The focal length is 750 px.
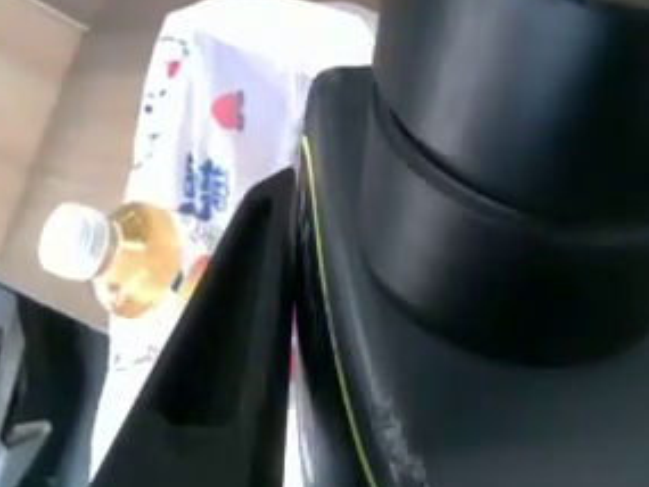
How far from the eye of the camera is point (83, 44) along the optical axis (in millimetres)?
942

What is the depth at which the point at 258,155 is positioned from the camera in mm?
576

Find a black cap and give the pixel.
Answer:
(600,78)

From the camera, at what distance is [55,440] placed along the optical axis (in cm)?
201.5

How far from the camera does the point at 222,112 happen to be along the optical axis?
21.99 inches

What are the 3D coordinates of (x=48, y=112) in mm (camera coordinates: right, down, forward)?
(-342, -164, 946)

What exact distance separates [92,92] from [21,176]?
14.9cm

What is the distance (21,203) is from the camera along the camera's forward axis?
942 mm

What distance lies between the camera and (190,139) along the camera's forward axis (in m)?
0.544

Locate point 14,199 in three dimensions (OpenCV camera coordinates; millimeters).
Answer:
(-382, -56, 942)

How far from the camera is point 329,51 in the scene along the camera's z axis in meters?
0.515

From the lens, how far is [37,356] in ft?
6.448
